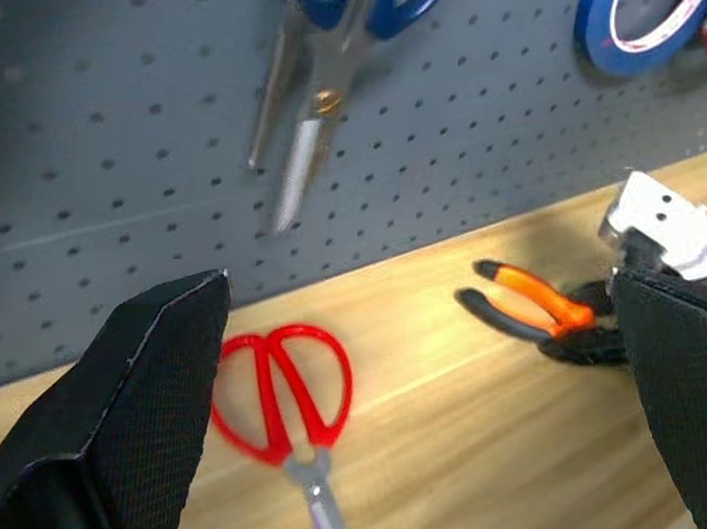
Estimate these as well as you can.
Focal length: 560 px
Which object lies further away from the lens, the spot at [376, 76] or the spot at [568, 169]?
the spot at [568, 169]
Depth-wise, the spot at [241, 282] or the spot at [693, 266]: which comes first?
the spot at [693, 266]
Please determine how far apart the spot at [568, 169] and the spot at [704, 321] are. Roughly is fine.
403 millimetres
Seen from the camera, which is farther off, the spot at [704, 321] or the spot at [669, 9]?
the spot at [669, 9]
